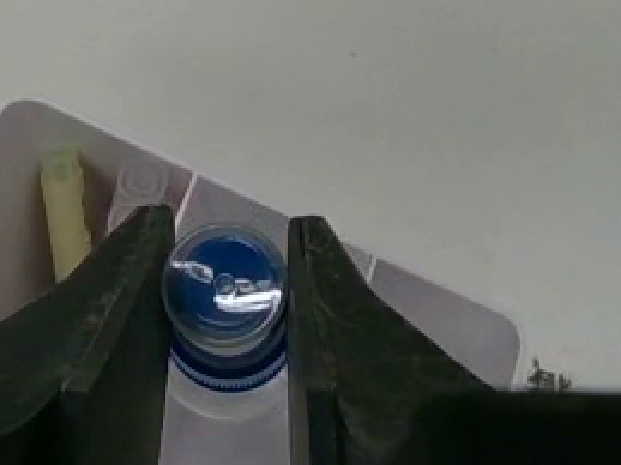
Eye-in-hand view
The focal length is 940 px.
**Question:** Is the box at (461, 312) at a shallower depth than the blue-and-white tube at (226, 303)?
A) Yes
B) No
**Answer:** B) No

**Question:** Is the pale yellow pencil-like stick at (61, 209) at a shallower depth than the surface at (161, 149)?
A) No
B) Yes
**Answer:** B) Yes

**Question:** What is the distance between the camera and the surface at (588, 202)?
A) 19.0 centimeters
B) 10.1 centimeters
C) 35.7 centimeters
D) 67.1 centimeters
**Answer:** C) 35.7 centimeters

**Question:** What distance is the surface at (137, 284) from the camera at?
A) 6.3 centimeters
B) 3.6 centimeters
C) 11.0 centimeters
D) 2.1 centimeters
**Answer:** C) 11.0 centimeters

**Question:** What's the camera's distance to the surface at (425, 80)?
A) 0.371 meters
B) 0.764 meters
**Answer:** A) 0.371 meters

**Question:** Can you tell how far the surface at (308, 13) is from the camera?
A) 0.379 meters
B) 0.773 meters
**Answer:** A) 0.379 meters

